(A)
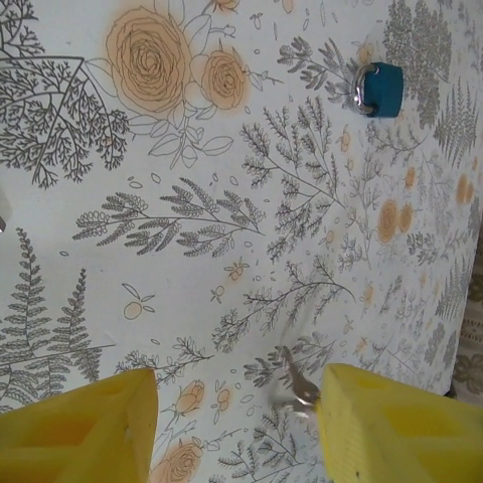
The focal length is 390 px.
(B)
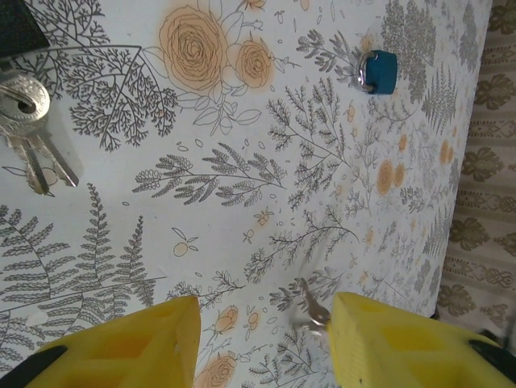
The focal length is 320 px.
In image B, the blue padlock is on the right.
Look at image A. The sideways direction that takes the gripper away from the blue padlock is left.
